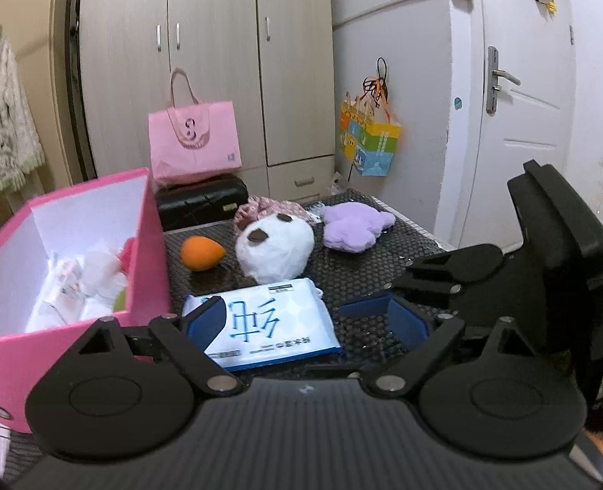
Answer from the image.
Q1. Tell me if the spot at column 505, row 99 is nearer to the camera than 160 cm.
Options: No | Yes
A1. Yes

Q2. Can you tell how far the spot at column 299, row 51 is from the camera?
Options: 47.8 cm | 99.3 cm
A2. 99.3 cm

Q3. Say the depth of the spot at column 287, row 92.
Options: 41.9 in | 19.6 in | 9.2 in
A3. 41.9 in

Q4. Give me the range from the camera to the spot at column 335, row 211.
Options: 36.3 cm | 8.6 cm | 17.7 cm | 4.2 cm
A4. 36.3 cm

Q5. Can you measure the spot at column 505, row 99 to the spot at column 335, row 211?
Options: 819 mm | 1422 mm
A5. 819 mm

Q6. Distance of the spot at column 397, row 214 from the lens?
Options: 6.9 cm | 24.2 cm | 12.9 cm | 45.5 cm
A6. 45.5 cm

